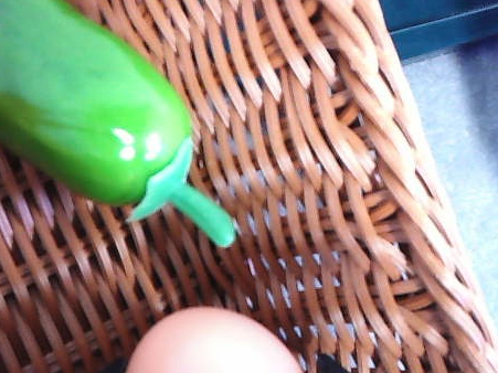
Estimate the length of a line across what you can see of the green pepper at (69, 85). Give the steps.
Physical size ≈ 3.1 cm
Opposite edges: (18, 154), (110, 32)
Apparent size = sqrt((110 - 18)^2 + (154 - 32)^2) = 153 px
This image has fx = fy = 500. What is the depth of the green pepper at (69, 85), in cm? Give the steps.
Distance = focal length * physical size / apparent size = 500 * 3.1 / 153 = 10.1 cm
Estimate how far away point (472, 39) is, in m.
0.190
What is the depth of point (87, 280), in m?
0.127
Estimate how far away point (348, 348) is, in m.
0.125
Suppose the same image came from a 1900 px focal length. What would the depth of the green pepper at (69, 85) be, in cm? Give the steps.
Distance = focal length * physical size / apparent size = 1900 * 3.1 / 153 = 38.5 cm
